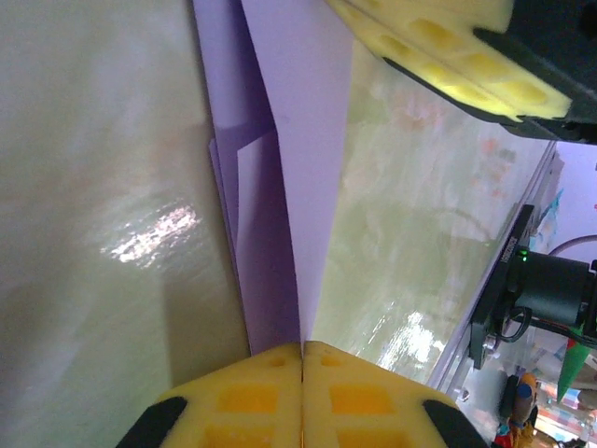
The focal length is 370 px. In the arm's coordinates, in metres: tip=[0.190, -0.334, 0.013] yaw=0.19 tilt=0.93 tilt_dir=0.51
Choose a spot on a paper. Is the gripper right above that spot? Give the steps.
Paper: at (298, 140)
Where the gripper would land: (302, 338)
Gap right in the picture ≈ -0.002 m
Gap up in the picture ≈ 0.050 m
Picture right, in the arm's axes = (cos(yaw), sin(yaw)) = (cos(0.19), sin(0.19)) = (0.982, 0.189)
Picture up, in the arm's axes = (-sin(yaw), cos(yaw)) = (-0.189, 0.982)
Move = gap right × picture right + gap up × picture up = -0.002 × (0.982, 0.189) + 0.050 × (-0.189, 0.982) = (-0.011, 0.049) m
New position = tip + move = (0.190, -0.334) + (-0.011, 0.049) = (0.179, -0.285) m
Length of the move = √((-0.011)² + 0.049²) = 0.050 m
Lined up (within 0.02 m)? 0.050 ≥ 0.02, so no
